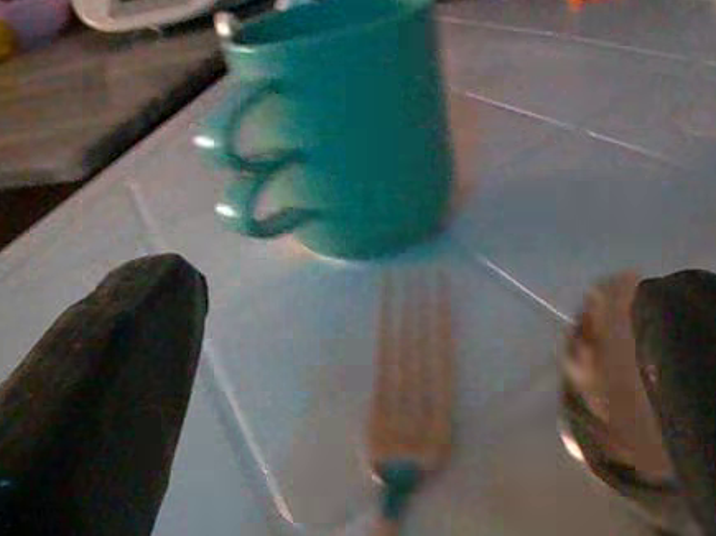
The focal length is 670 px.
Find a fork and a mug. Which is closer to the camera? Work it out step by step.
Fork: at (409, 425), depth: about 17.7 cm
Mug: at (333, 104), depth: about 21.3 cm
Depths: 17.7 < 21.3
Answer: fork
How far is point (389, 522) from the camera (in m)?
0.15
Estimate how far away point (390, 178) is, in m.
0.23
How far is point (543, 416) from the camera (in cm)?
16.8
